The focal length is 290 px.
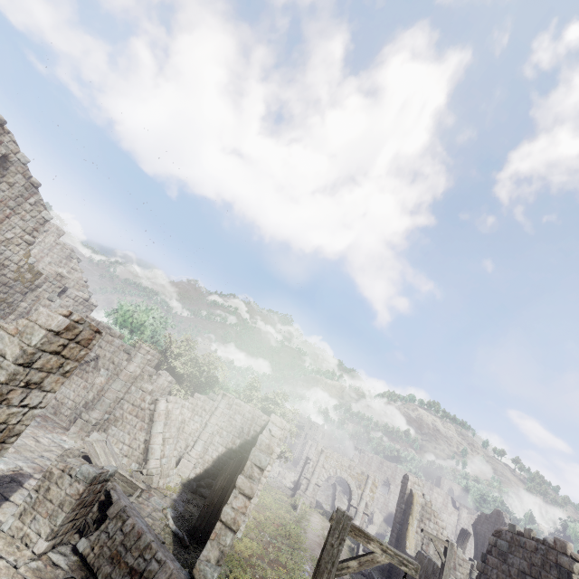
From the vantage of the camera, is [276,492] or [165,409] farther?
[276,492]

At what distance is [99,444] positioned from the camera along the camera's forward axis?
1443cm

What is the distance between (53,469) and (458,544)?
4035cm

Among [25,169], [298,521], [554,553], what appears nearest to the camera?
[554,553]

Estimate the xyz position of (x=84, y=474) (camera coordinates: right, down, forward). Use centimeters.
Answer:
(-587, 530, 830)

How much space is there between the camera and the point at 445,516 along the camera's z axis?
54938 millimetres

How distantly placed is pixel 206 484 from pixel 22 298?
1803cm

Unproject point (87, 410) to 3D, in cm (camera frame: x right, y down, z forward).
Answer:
(-1239, 740, 1773)

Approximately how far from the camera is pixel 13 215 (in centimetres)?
1762

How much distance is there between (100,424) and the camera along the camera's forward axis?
56.4 feet

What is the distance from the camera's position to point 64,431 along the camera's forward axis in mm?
16516

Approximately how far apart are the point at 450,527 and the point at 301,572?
57491 mm

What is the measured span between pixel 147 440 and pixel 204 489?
4.85 metres

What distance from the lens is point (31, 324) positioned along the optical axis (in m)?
5.14

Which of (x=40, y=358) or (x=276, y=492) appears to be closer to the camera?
(x=40, y=358)

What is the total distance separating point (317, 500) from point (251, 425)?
86.6 feet

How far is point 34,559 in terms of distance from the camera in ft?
24.4

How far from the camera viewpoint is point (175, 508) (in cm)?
1441

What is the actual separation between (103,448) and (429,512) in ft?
82.1

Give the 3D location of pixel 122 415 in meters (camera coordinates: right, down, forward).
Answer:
(-10.19, 7.70, 17.67)

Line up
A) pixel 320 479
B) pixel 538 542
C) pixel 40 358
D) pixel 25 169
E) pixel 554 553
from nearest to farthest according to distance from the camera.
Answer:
pixel 40 358, pixel 554 553, pixel 538 542, pixel 25 169, pixel 320 479

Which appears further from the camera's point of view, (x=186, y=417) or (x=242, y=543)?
(x=186, y=417)

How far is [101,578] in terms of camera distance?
25.4 ft
